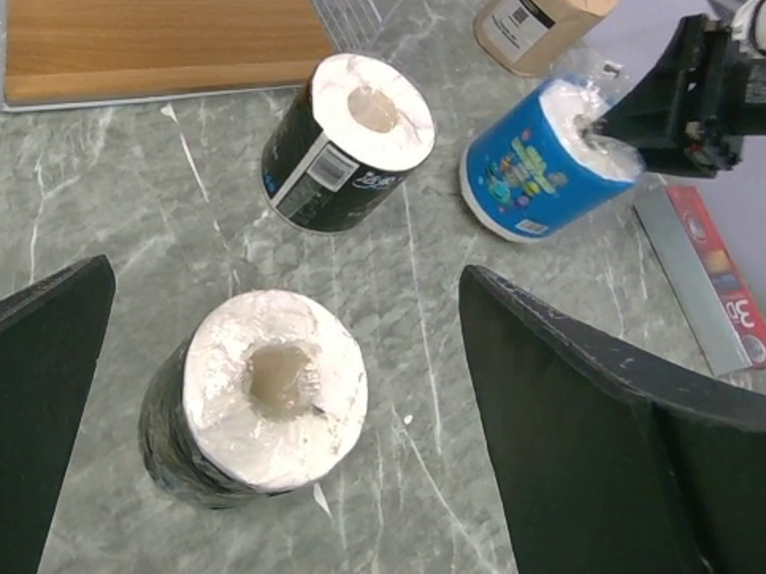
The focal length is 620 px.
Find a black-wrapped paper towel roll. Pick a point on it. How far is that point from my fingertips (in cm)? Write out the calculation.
Where the fingertips would meet: at (282, 276), depth ≈ 14.9 cm
Black-wrapped paper towel roll: at (254, 408), depth ≈ 29.6 cm
Forward = object depth − fingertip depth = 29.6 − 14.9 = 14.7 cm
Right of the fingertips ≈ -1.9 cm
Down from the fingertips ≈ 8.1 cm
Straight-line distance = √(forward² + right² + down²) = √(14.7² + (-1.9)² + 8.1²) = 16.9 cm
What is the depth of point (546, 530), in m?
0.094
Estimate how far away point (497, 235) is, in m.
0.572
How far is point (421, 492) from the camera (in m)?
0.420
